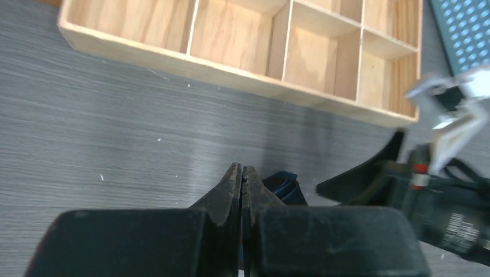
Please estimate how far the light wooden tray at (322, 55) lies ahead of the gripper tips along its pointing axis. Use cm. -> 24.5
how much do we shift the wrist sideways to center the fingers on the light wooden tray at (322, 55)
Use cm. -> right 11.5
